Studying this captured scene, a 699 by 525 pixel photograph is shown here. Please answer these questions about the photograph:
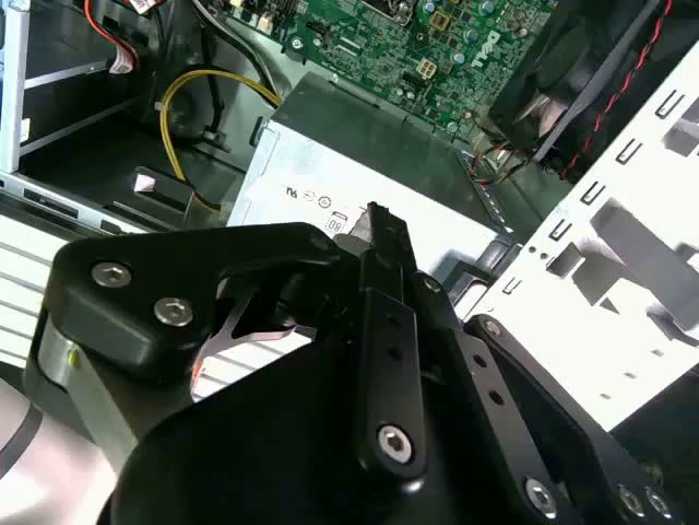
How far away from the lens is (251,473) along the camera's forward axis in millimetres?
60

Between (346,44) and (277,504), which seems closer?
(277,504)

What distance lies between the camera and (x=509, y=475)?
0.067m

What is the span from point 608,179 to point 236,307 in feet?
0.578

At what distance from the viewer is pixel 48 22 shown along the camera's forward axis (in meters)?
0.269

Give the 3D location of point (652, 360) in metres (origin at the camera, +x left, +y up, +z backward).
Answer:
(-0.339, -0.113, -0.476)

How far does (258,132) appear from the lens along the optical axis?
1.169ft

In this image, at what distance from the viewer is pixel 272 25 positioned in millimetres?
301

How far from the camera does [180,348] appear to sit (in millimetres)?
72

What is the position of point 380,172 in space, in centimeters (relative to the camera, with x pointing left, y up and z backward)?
(-1.6, 4.3, -21.4)

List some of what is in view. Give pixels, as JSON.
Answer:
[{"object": "yellow wire", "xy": [198, 73]}]

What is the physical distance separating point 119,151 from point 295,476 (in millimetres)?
301

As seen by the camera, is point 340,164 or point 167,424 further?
point 340,164

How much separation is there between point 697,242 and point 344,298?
1.382ft

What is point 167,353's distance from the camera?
0.234 feet

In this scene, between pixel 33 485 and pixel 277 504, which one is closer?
pixel 277 504

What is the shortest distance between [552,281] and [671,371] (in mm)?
204

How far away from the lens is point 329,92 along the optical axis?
0.305 m
